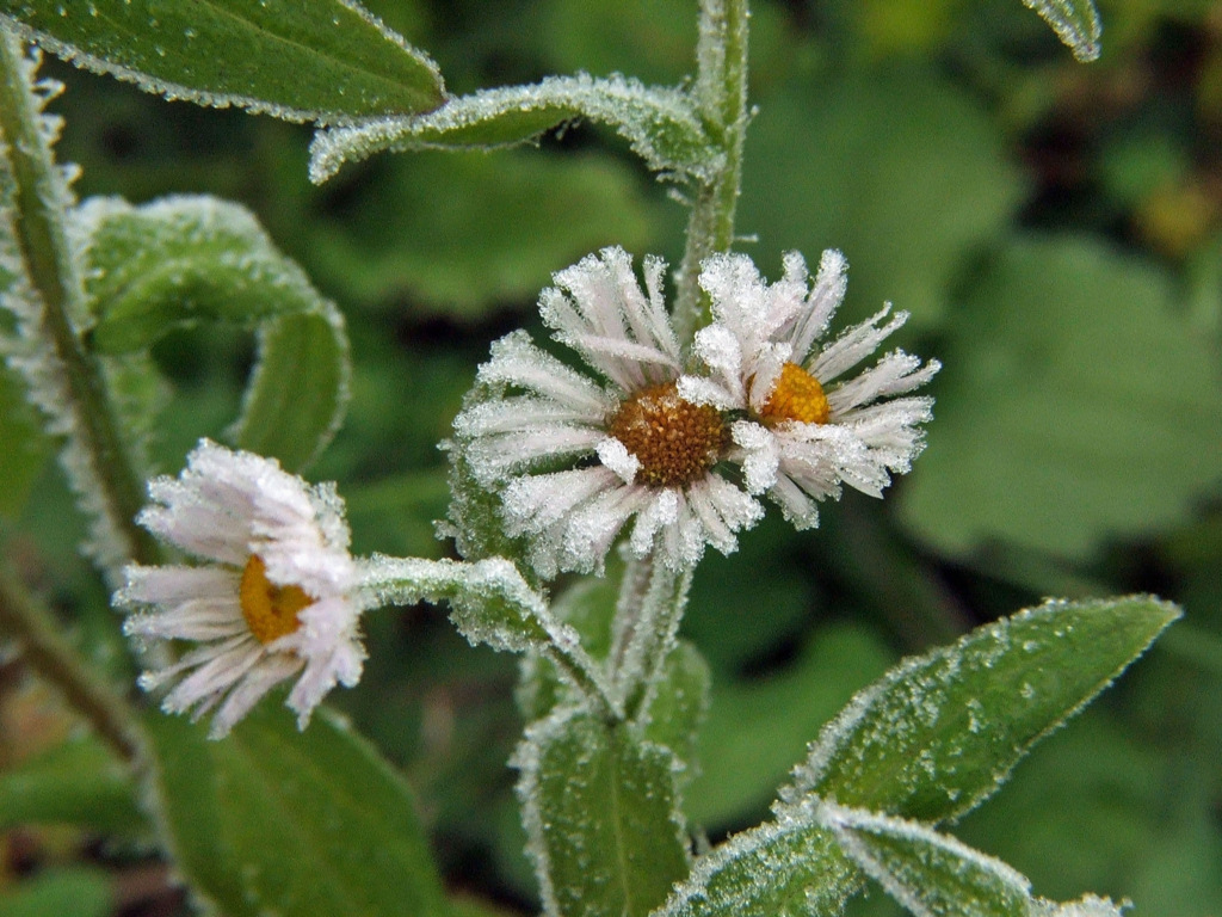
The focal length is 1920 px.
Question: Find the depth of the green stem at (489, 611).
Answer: 124 mm.

